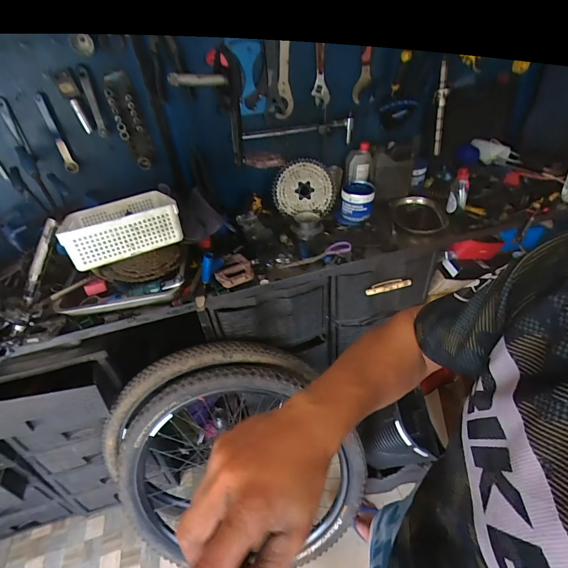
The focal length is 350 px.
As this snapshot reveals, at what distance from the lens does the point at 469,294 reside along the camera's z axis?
0.344 metres

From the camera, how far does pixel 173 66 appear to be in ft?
2.713

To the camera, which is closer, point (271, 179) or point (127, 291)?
point (127, 291)

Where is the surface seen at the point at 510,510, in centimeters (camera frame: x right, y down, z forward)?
(13.7, 13.7, 21.0)

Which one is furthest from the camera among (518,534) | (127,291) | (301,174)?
(301,174)

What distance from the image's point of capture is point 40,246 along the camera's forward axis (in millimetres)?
779

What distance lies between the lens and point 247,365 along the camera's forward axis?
0.974 metres

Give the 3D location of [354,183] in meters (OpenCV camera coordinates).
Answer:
(0.230, -0.327, 1.130)

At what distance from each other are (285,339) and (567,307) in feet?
2.882

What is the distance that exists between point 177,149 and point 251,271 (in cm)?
45.4

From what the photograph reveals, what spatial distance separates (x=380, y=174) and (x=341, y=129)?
8.52 inches

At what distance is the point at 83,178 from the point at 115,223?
369 millimetres

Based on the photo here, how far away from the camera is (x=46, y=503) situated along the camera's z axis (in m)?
1.185

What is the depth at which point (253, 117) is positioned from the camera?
1.034 m

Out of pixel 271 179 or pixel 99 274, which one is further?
pixel 271 179

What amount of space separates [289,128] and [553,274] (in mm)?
1019

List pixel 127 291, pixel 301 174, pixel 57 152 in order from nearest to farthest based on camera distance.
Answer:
pixel 127 291 < pixel 57 152 < pixel 301 174

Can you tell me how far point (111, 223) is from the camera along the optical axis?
2.327ft

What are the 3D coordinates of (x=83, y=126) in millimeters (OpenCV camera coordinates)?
(-520, -408, 901)

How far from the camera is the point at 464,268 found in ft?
3.898

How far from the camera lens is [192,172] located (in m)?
1.098

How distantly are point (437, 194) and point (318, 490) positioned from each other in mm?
1111

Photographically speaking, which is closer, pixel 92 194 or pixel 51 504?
pixel 92 194
